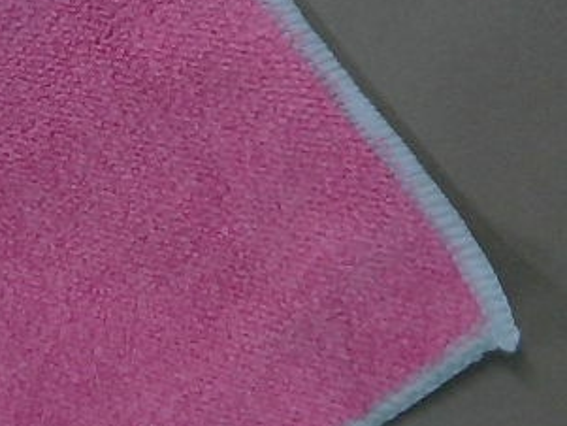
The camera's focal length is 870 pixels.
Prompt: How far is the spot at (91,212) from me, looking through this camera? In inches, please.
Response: 8.8in or so.

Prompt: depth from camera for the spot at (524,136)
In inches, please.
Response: The depth is 7.7in.

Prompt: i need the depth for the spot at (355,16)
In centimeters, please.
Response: 20.1cm from the camera.

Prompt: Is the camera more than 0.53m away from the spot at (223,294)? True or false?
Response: false

